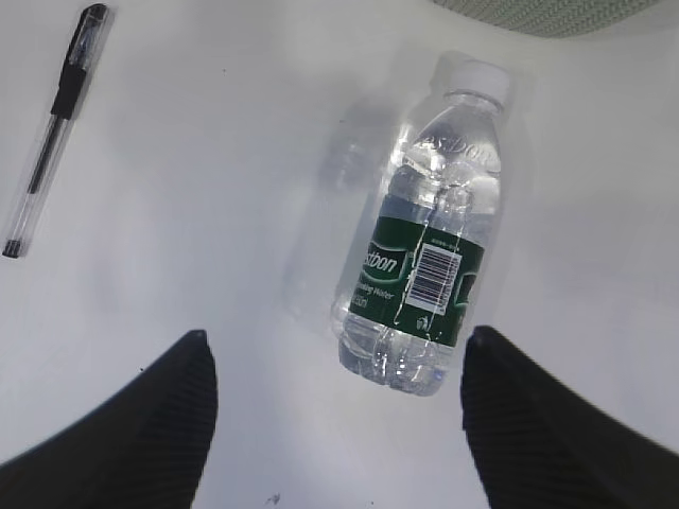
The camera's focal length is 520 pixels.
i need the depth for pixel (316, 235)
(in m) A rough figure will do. That's 0.31 m.
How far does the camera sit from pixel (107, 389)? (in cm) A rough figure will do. About 30 cm from the camera.
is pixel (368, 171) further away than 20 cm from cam yes
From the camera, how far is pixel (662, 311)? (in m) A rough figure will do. That's 0.32 m.
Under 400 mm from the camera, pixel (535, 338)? yes
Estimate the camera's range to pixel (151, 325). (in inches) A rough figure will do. It's roughly 12 in from the lens.
